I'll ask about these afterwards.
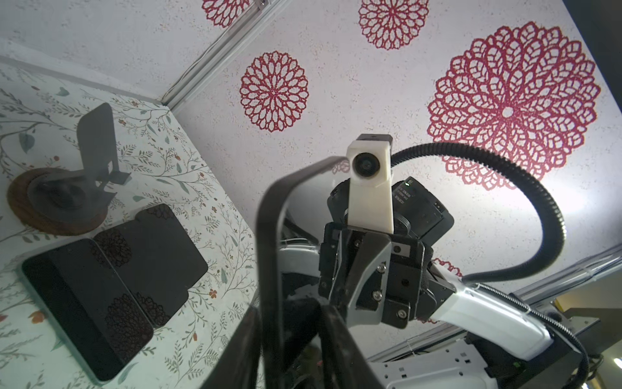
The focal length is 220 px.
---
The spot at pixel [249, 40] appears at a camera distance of 619 millimeters.
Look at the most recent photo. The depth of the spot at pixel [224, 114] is 678 millimeters.
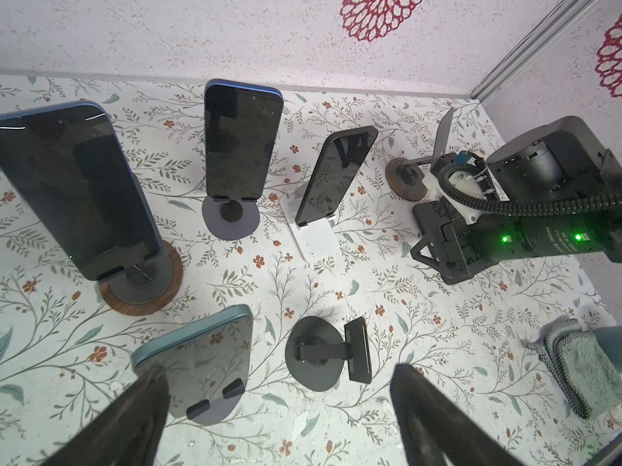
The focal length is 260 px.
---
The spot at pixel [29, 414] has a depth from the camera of 226 millimeters.
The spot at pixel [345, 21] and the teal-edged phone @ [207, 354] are 570 millimeters apart.
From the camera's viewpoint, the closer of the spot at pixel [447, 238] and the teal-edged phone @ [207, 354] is the teal-edged phone @ [207, 354].
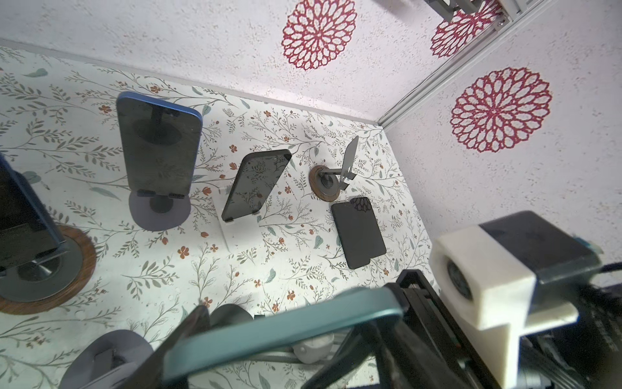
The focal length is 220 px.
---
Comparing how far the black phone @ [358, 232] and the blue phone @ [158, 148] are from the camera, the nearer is the blue phone.
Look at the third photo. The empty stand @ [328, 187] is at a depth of 537 millimeters.
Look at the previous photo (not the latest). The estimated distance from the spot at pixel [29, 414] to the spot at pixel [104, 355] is 73 millimeters.
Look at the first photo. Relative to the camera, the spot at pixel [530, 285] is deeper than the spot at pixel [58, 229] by 363 millimeters.
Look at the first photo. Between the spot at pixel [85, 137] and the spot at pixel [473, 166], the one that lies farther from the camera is the spot at pixel [473, 166].
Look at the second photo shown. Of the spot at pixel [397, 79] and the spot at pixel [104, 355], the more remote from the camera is the spot at pixel [397, 79].
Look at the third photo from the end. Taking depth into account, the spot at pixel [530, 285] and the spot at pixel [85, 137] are 1026 millimeters apart.
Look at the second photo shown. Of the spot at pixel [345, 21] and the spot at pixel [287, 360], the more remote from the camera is the spot at pixel [345, 21].
